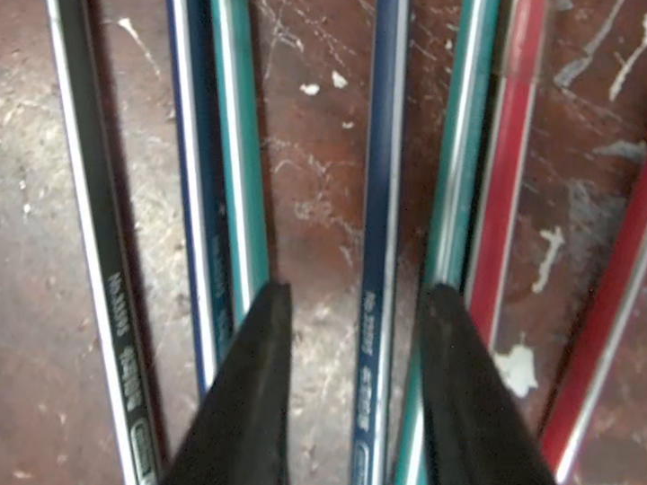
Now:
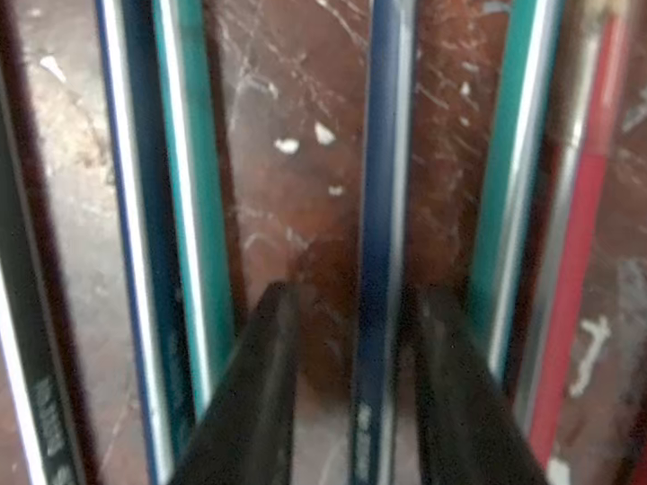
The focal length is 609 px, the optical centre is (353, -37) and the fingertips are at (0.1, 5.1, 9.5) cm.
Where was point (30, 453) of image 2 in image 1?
[103, 336]
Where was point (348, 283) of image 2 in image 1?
[357, 199]
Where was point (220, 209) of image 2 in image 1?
[257, 140]
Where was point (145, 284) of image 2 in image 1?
[197, 200]
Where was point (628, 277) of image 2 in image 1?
[577, 194]
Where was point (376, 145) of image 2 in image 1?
[380, 89]
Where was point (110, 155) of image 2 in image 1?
[171, 96]
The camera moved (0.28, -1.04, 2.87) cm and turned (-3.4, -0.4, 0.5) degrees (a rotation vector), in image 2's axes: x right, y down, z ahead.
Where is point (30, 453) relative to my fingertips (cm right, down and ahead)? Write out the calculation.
In image 1: (103, 336)
Lens distortion: small
Corrected for the turn = (103, 336) rotated by (3.4, 0.4, -0.5) degrees = (119, 289)
Parallax in y = 289 - 453 = -164 px
Pixels from centre = 289 - (-37) = 326 px
Depth = (focal length * move down - pixels from centre * move ahead) / parallax = (609 * (-1.04) - 326 * 2.87) / (-164) = (-633.36 - 935.62) / (-164) = -1568.98 / (-164) = 9.6 cm
Right of the camera: about -5.1 cm
Down from the camera: about 7.2 cm
From the fingertips = (right, down, depth) - fingertips = (-5.1, 7.2, 9.6) - (0.1, 5.1, 9.5) = (-5.2, 2.1, 0.1) cm
Would closing now pinch that exact spot? no
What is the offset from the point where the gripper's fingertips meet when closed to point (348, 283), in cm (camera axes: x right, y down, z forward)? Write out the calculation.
In image 1: (357, 199)
Lens distortion: small
Corrected for the turn = (357, 199) rotated by (3.4, 0.4, -0.5) degrees = (363, 158)
Parallax in y = 158 - 283 = -125 px
Pixels from centre = 158 - (-37) = 195 px
Depth = (focal length * move down - pixels from centre * move ahead) / parallax = (609 * (-1.04) - 195 * 2.87) / (-125) = (-633.36 - 559.65) / (-125) = -1193.01 / (-125) = 9.5 cm
Right of the camera: about -0.1 cm
Down from the camera: about 4.7 cm
From the fingertips = (right, down, depth) - fingertips = (-0.1, 4.7, 9.5) - (0.1, 5.1, 9.5) = (-0.2, -0.4, 0.0) cm
Would closing now pinch that exact spot? yes
